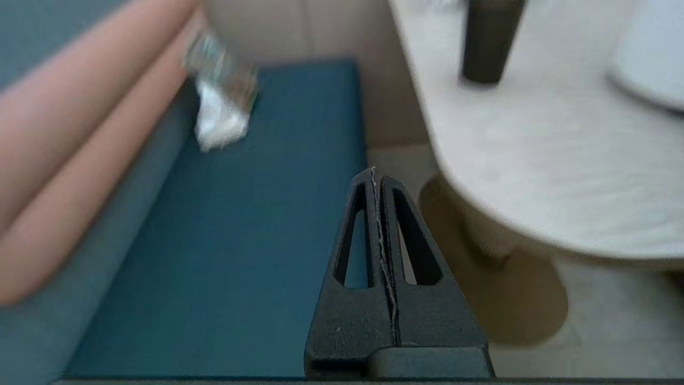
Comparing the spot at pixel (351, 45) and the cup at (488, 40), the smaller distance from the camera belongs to the cup at (488, 40).
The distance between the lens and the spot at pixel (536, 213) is 318mm.
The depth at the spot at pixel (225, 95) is 935mm.
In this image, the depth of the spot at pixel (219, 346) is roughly 517mm.
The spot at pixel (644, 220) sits 309mm from the camera.
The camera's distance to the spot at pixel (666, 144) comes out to 385mm.
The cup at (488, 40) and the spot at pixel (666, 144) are 232mm apart.
